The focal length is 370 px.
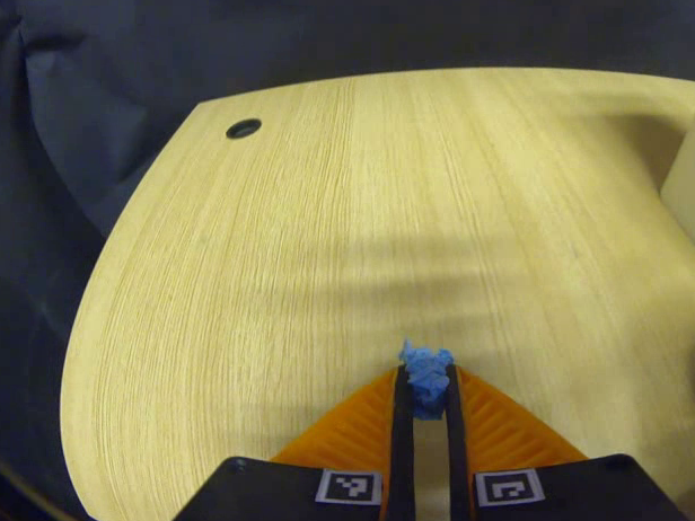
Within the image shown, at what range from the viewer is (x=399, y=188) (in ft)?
0.957

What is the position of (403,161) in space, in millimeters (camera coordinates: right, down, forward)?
(49, -102, 313)

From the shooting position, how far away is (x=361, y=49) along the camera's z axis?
0.424 m

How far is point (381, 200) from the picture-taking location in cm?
28.7

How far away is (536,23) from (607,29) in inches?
5.00

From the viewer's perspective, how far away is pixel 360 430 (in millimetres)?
87

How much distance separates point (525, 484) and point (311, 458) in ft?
0.158

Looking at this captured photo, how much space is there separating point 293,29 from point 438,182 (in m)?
0.336

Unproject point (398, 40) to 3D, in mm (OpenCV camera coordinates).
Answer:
(55, -342, 407)

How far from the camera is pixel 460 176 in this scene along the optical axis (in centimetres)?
28.7

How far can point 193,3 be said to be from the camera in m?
0.338

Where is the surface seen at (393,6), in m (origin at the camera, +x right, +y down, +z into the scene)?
(0.039, -0.369, 0.355)

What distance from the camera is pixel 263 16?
37.2 cm

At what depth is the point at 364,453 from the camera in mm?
76

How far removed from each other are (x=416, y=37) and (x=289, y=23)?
0.180 meters

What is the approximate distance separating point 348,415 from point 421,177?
247 mm

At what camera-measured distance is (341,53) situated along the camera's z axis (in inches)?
17.01

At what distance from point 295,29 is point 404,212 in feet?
1.157
